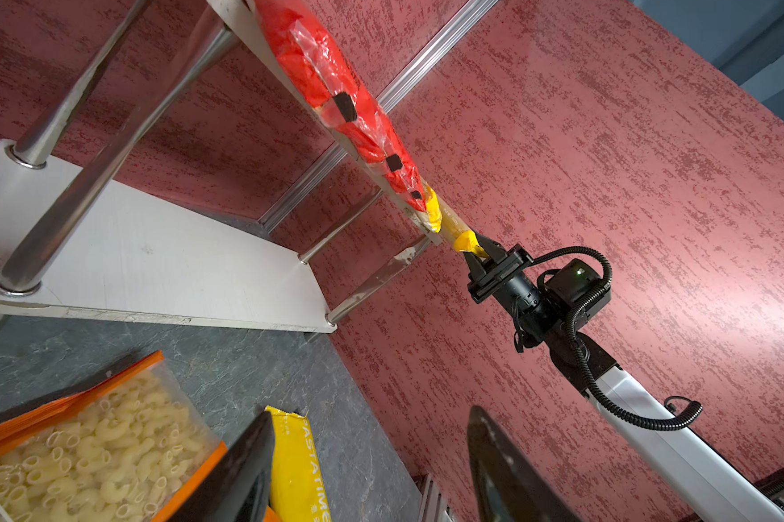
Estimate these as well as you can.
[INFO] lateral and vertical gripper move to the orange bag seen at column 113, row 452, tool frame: left by 219 millimetres, then down by 171 millimetres
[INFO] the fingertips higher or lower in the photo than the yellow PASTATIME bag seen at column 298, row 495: higher
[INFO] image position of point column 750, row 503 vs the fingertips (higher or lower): lower
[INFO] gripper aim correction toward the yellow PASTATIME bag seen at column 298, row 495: left by 90 millimetres, then down by 342 millimetres
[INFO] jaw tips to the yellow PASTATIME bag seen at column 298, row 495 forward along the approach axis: 153 millimetres
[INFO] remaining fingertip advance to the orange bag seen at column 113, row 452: 100 millimetres
